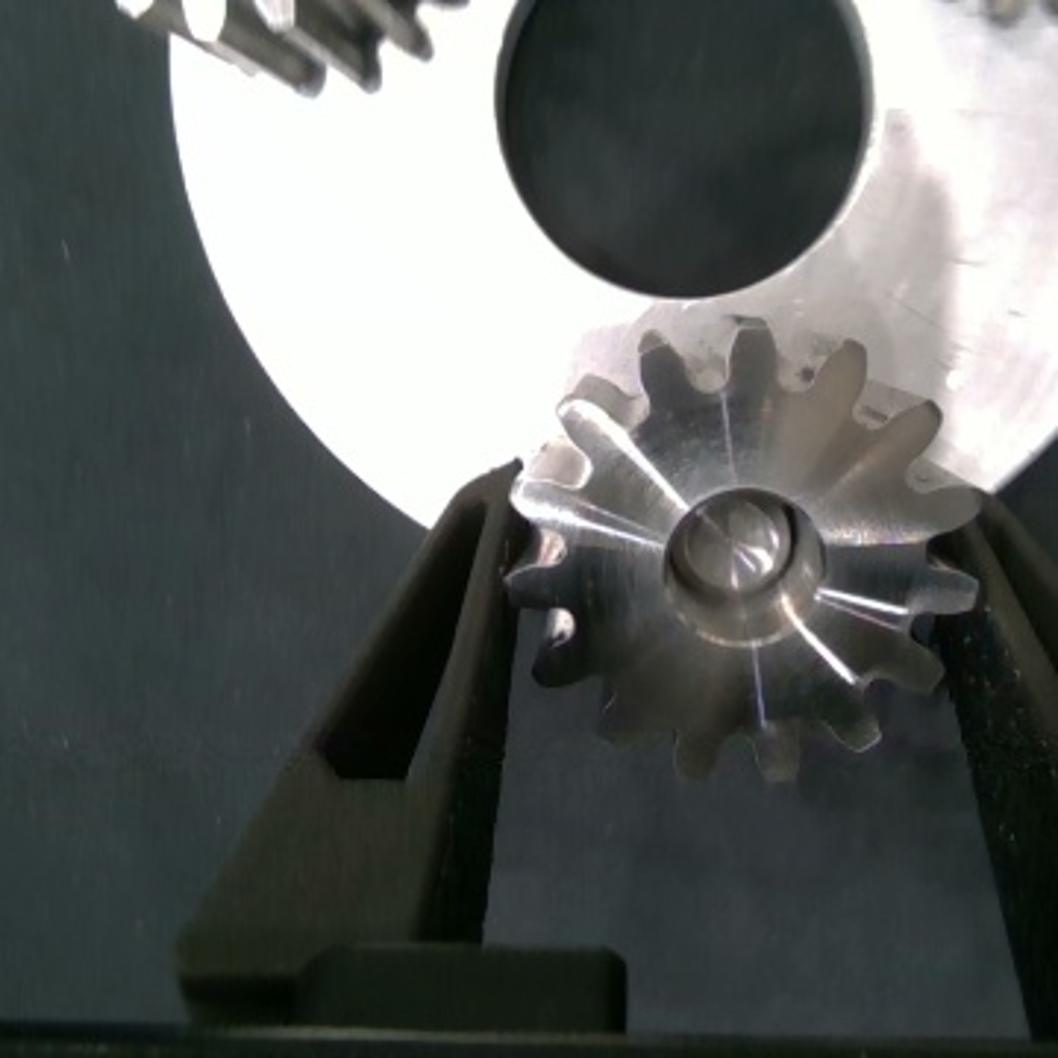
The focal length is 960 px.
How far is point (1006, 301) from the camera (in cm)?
13.7
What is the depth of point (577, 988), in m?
0.061
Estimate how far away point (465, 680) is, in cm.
8.5
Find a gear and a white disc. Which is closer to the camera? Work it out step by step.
Gear: at (733, 574), depth ≈ 10.4 cm
White disc: at (424, 321), depth ≈ 13.8 cm
Compare the depths: 10.4 < 13.8
Closer: gear
